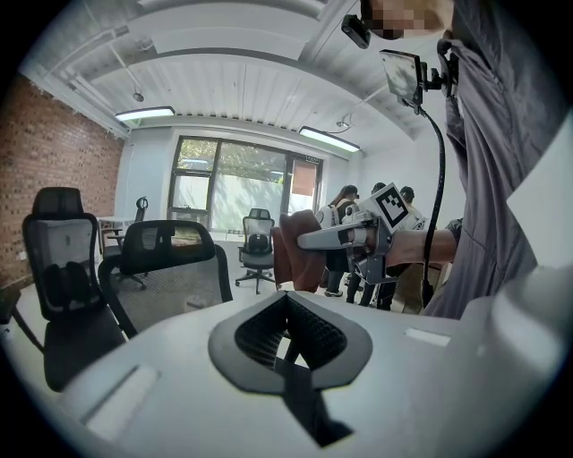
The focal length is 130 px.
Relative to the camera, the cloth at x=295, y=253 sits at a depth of 0.2 m.
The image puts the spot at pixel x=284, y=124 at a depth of 2.5 m.
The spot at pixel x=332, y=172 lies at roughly 3.2 m from the camera.
